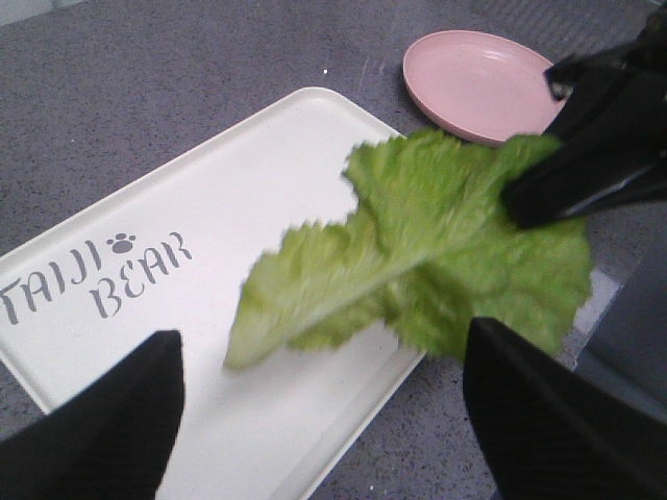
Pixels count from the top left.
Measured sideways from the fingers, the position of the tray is 12 centimeters left.
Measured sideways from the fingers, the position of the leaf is 4 centimeters right.
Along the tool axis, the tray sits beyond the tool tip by 31 centimeters.
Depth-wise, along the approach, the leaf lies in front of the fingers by 9 centimeters.
